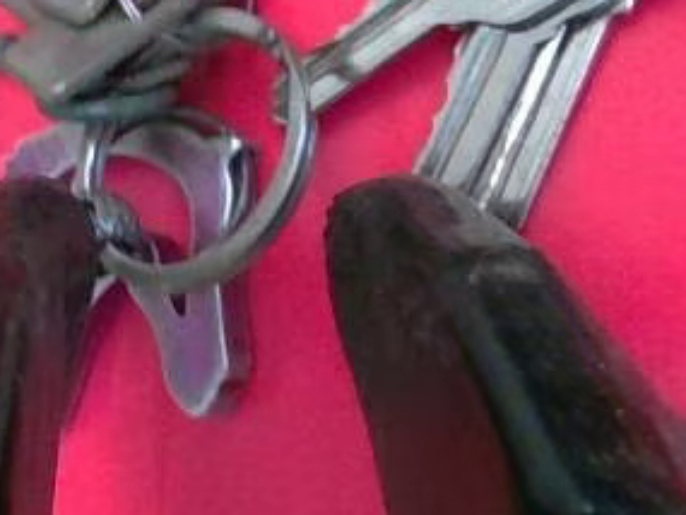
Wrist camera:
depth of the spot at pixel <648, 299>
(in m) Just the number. 0.100
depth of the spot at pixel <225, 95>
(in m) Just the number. 0.131
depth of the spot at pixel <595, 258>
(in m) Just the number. 0.103
